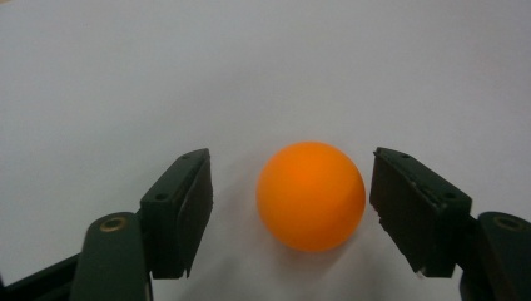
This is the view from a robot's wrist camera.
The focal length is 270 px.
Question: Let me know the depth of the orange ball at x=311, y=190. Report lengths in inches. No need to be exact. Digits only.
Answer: 3

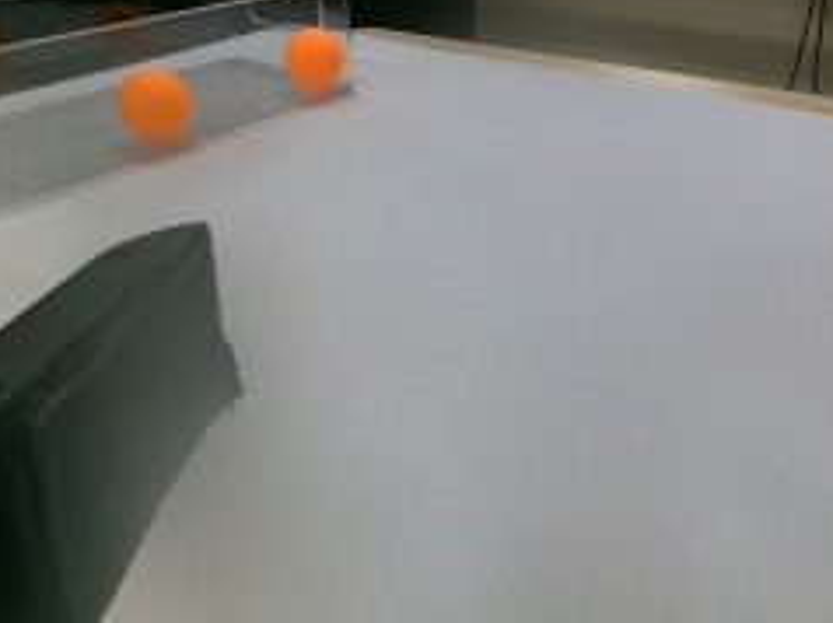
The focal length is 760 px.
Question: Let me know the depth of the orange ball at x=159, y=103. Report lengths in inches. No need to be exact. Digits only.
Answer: 16

